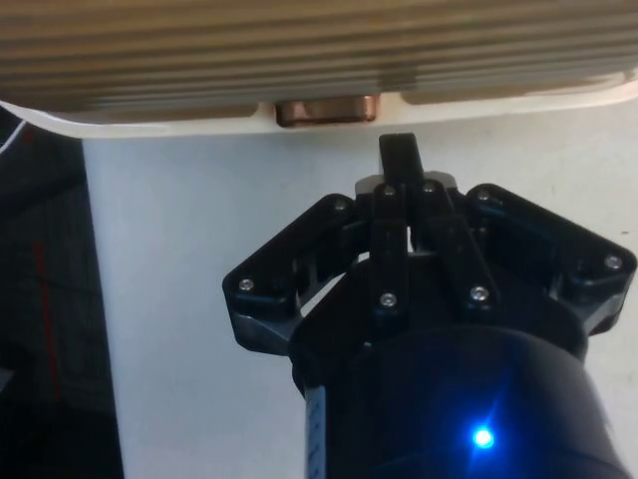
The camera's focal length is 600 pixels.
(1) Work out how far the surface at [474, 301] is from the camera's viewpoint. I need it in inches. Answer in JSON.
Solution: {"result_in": 5.4}
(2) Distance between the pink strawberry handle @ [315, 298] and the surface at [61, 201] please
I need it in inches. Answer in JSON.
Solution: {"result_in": null}
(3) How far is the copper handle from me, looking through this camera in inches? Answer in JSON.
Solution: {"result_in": 9.9}
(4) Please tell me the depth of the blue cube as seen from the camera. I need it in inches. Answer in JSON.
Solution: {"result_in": null}
